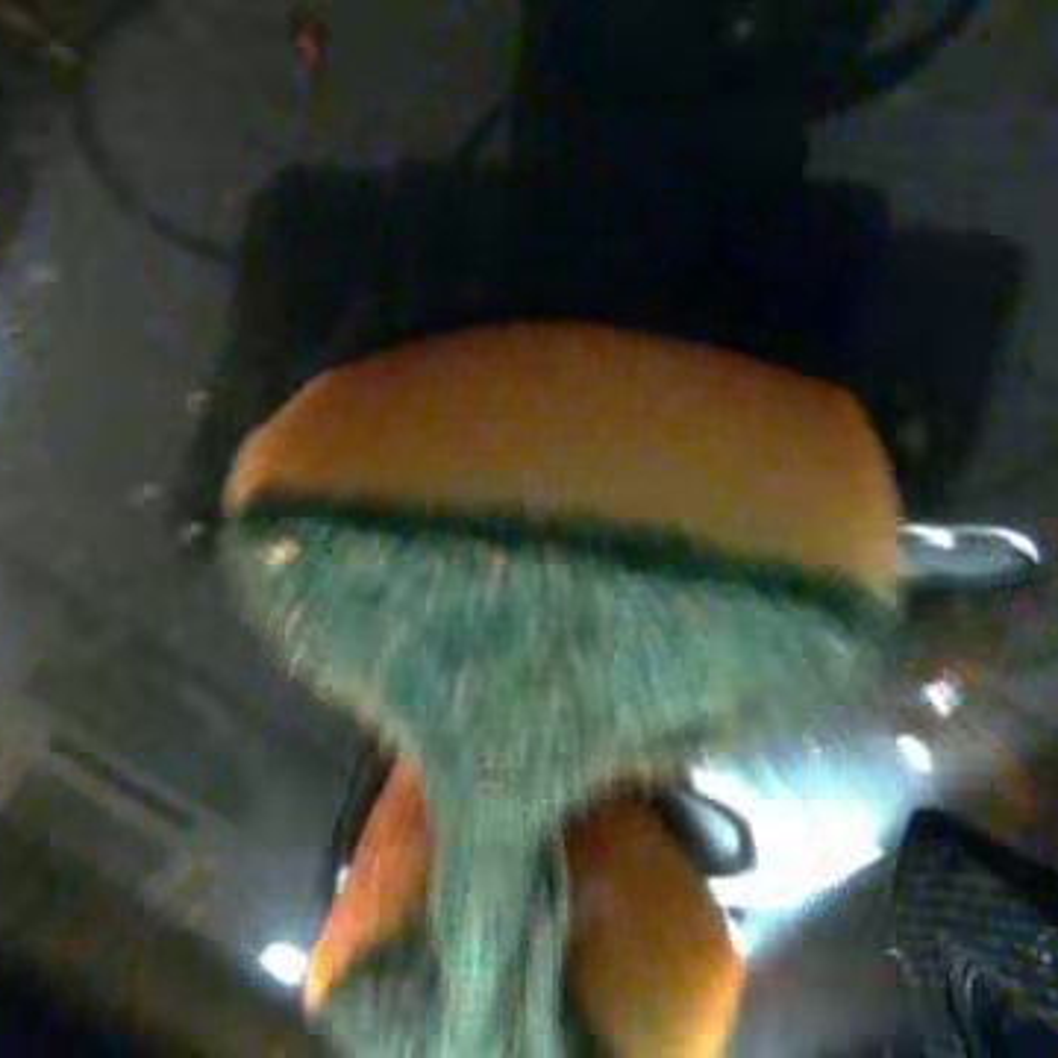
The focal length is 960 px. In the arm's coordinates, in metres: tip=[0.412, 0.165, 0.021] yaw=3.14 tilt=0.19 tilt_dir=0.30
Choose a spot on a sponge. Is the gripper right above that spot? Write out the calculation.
Sponge: pixel (559, 468)
Going straight down, the gripper lands at: (419, 868)
Error right in the picture ~ 0.010 m
Error up in the picture ~ 0.044 m
Picture right, in the arm's axes = (cos(yaw), sin(yaw)) = (cos(3.14), sin(3.14)) = (-1.000, 0.002)
Picture up, in the arm's axes = (-sin(yaw), cos(yaw)) = (-0.002, -1.000)
Move = error right * picture right + error up * picture up = 0.010 * (-1.000, 0.002) + 0.044 * (-0.002, -1.000) = (-0.010, -0.044) m
Target = tip + move = (0.412, 0.165) + (-0.010, -0.044) = (0.402, 0.121) m
Distance to move = sqrt((-0.010)**2 + (-0.044)**2) = 0.045 m
Lined up (within 0.02 m)? 0.045 >= 0.02, so no
